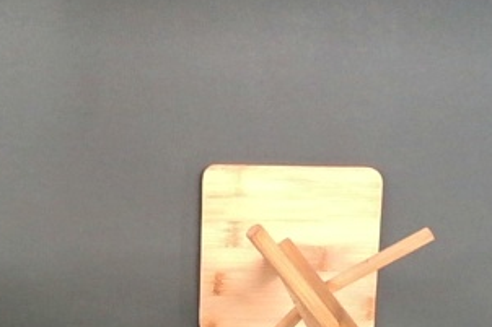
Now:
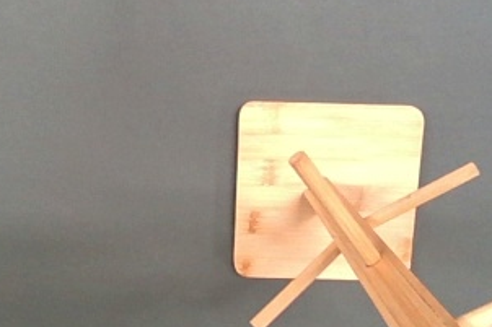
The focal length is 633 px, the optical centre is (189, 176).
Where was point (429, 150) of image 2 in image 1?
[388, 211]
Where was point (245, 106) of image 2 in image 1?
[208, 169]
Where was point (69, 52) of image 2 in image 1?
[34, 117]
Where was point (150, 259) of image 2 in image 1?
[116, 322]
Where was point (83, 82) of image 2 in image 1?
[48, 146]
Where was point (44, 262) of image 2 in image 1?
out of view
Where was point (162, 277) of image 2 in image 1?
out of view
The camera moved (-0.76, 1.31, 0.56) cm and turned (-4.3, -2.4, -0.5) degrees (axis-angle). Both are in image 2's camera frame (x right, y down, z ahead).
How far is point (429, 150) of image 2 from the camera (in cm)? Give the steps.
In image 1: (388, 211)
Lens distortion: small
With the camera's turn undone = (388, 211) rotated by (4.3, 2.4, 0.5) degrees = (417, 165)
Shift in y = 165 - 150 = 15 px
Pixels from centre = 165 - 176 = -11 px
Depth = (focal length * move down - pixels from centre * move ahead) / shift = (633 * 1.31 - (-11) * 0.56) / 15 = (829.23 - (-6.16)) / 15 = 835.39 / 15 = 55.7 cm
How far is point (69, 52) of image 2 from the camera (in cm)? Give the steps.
In image 1: (34, 117)
Lens distortion: small
With the camera's turn undone = (34, 117) rotated by (4.3, 2.4, 0.5) degrees = (61, 68)
Shift in y = 68 - 52 = 16 px
Pixels from centre = 68 - 176 = -108 px
Depth = (focal length * move down - pixels from centre * move ahead) / shift = (633 * 1.31 - (-108) * 0.56) / 16 = (829.23 - (-60.48)) / 16 = 889.71 / 16 = 55.6 cm
